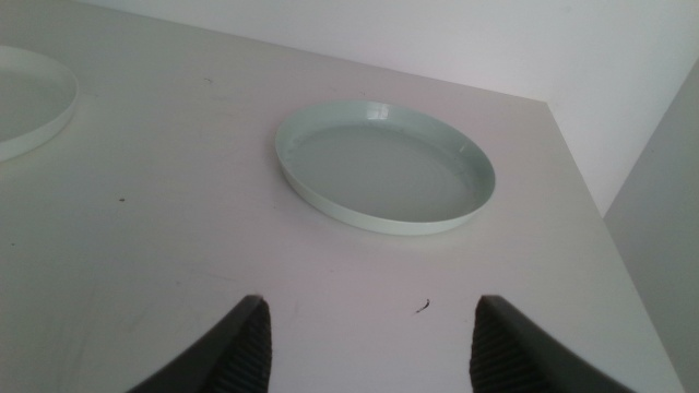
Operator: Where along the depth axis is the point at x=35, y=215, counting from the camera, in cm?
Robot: It's roughly 30.8 centimeters from the lens.
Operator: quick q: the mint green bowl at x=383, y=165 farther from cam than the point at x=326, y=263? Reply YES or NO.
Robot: YES
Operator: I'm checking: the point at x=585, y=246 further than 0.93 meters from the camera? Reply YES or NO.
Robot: NO
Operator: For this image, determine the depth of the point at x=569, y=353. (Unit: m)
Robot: About 0.089 meters from the camera.
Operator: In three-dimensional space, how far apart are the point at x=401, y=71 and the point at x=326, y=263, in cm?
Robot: Somewhere around 37.2 centimeters.
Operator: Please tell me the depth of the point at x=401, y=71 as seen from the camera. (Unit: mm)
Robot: 620 millimeters from the camera.
